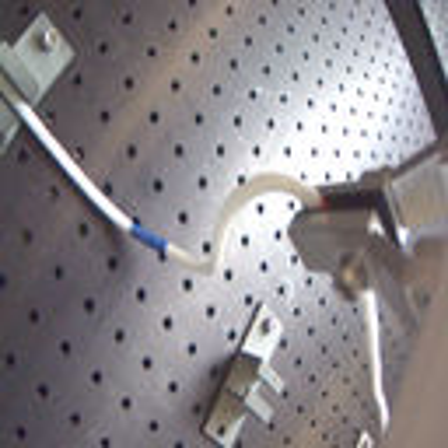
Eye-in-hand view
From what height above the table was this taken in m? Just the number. 0.224
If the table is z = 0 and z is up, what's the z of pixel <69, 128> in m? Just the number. 0.000
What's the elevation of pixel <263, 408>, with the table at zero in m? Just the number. 0.028
